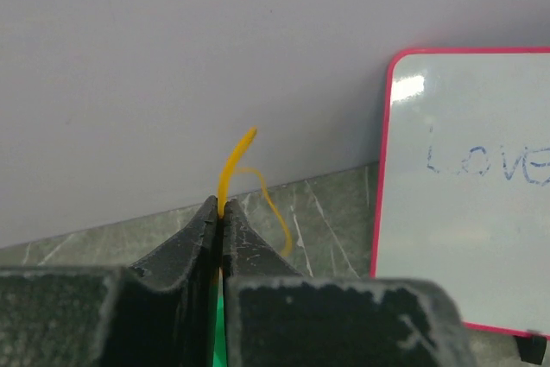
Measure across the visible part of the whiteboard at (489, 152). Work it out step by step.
Physical span: about 29.8 cm
Edge pixels: (489, 49), (489, 330)
Span in pixels = 330 - 49 = 281 px
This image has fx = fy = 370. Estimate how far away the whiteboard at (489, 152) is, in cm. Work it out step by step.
Depth = focal length * physical span / span in pixels = 370 * 29.8 / 281 = 39.2 cm
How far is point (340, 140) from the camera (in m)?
0.494
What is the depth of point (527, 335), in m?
0.391
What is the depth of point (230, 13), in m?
0.315
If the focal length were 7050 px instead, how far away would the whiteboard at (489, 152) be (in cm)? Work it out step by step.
Depth = focal length * physical span / span in pixels = 7050 * 29.8 / 281 = 747.7 cm
